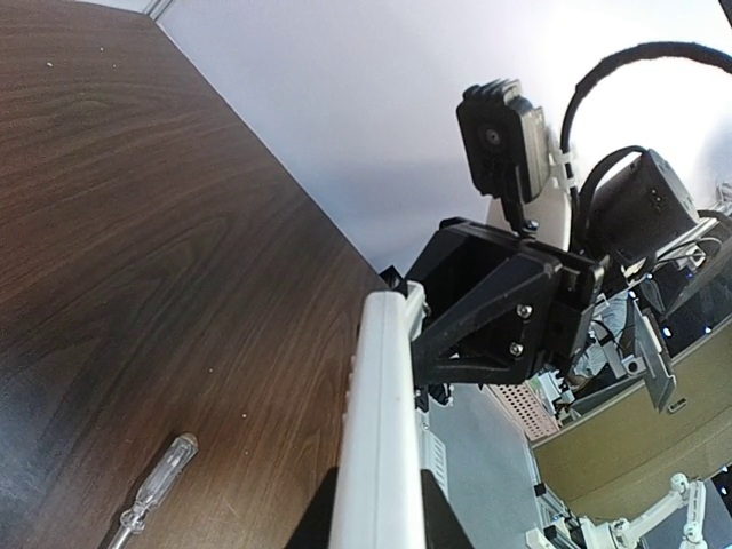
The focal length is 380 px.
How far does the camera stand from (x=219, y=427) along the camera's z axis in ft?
0.794

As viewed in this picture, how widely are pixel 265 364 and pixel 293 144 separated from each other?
1.512 ft

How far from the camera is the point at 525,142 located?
0.146 meters

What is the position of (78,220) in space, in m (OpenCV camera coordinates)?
(-0.220, -0.048, 0.224)

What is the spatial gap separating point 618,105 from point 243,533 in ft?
2.669

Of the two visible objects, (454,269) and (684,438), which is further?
(684,438)

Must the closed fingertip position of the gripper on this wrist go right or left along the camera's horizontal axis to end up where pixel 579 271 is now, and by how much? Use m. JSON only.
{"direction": "right", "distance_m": 0.098}

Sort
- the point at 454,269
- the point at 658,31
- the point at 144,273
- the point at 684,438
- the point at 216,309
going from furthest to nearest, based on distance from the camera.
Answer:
the point at 684,438 > the point at 658,31 > the point at 216,309 > the point at 144,273 > the point at 454,269

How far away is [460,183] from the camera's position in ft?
2.167

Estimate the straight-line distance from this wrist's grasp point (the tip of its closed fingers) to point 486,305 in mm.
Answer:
89

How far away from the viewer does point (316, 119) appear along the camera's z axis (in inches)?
24.76

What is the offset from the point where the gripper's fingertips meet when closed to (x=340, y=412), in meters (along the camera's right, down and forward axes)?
(-0.037, 0.073, 0.274)

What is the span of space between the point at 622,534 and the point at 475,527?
2.051ft

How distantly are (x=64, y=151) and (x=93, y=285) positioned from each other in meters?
0.133

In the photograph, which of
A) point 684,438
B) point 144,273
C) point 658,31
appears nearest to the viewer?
point 144,273

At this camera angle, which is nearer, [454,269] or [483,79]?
[454,269]

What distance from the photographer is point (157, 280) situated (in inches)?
10.52

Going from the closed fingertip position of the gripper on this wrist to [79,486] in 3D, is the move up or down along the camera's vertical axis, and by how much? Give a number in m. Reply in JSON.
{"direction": "down", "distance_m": 0.050}

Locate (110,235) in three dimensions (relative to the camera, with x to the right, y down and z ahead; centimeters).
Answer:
(-20.4, -3.9, 24.6)

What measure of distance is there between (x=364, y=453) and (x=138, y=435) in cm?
18.7

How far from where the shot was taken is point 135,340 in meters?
0.223

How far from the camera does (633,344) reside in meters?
0.737

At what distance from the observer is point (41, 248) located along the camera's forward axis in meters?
0.187

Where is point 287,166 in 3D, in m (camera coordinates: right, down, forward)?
(-0.161, -0.217, 0.666)

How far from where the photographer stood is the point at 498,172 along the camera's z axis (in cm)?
17.0

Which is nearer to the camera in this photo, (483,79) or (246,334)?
(246,334)

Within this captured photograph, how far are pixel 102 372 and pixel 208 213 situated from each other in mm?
222
